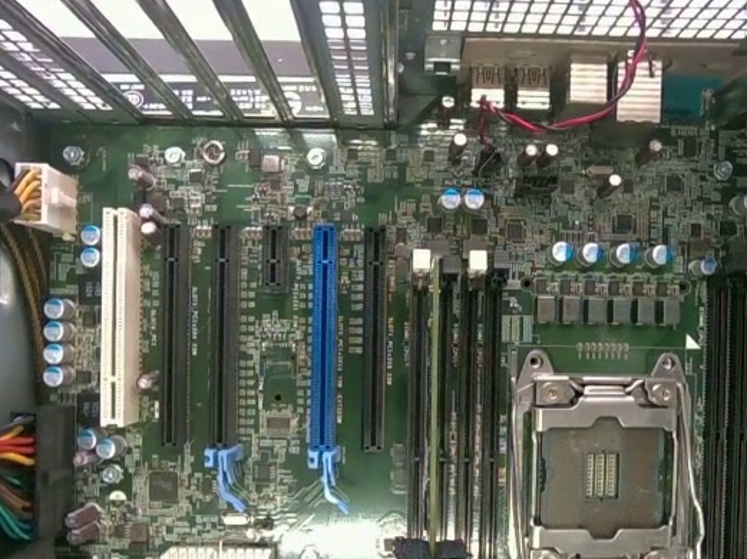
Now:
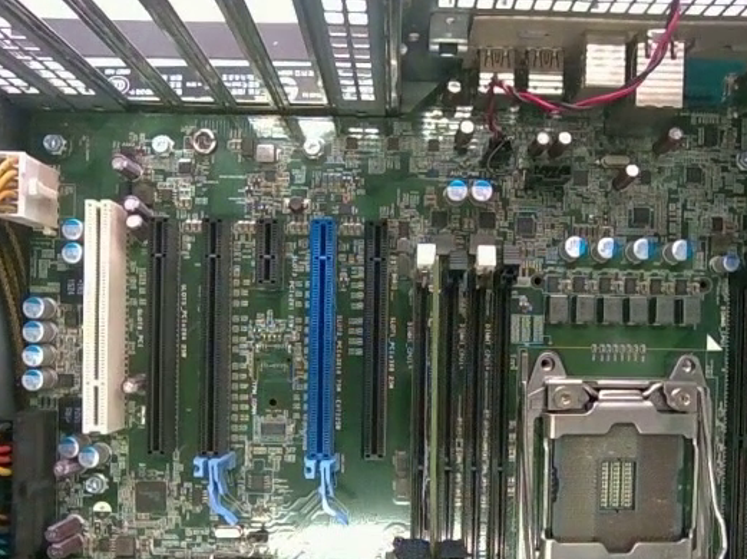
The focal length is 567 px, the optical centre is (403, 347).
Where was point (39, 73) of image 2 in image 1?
[62, 91]
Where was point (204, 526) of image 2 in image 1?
[213, 514]
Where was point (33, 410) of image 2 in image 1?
[54, 405]
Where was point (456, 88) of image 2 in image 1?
[450, 103]
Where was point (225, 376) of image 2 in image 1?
[233, 373]
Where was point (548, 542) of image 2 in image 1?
[536, 529]
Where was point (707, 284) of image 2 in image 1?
[686, 286]
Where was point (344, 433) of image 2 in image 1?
[345, 426]
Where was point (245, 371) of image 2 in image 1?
[252, 369]
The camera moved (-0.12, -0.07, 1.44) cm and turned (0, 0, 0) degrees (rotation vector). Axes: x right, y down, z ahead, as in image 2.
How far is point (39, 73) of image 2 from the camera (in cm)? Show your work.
Same point in image 1: (62, 91)
Lens distortion: small
Corrected for the turn = (62, 91) rotated by (0, 0, 0) degrees = (62, 91)
Disparity in x = 62 - 39 = 23 px
Pixels from centre = 62 - 403 = -341 px
Depth = (focal length · move right - pixels from centre · move ahead) / disparity = (567 · (-0.12) - (-341) · 1.44) / 23 = (-68.04 - (-491.04)) / 23 = 423 / 23 = 18.4 cm
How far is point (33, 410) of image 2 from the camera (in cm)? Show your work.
Same point in image 1: (54, 405)
Lens distortion: small
Corrected for the turn = (54, 405) rotated by (0, 0, 0) degrees = (54, 405)
Disparity in x = 54 - 33 = 21 px
Pixels from centre = 54 - 403 = -349 px
Depth = (focal length · move right - pixels from centre · move ahead) / disparity = (567 · (-0.12) - (-349) · 1.44) / 21 = (-68.04 - (-502.56)) / 21 = 434.52 / 21 = 20.7 cm
